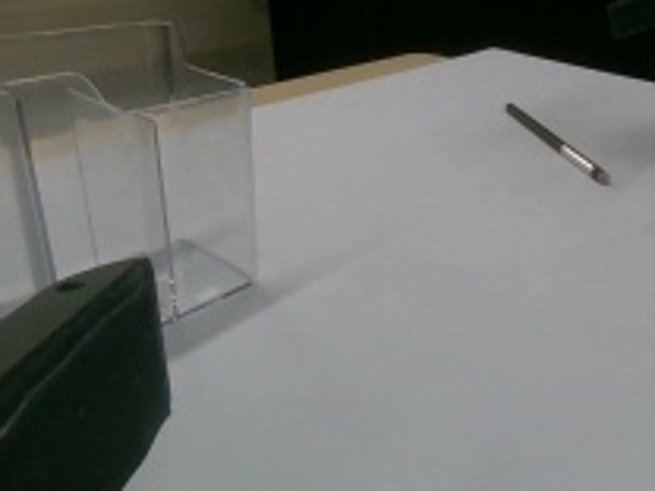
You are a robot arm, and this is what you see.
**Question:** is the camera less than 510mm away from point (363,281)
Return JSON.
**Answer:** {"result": true}

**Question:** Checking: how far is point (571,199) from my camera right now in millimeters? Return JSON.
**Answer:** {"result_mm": 383}

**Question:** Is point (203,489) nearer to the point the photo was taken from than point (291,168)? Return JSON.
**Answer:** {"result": true}

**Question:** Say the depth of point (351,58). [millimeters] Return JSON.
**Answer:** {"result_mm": 1628}

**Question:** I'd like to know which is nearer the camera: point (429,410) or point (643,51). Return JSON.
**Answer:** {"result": "point (429,410)"}

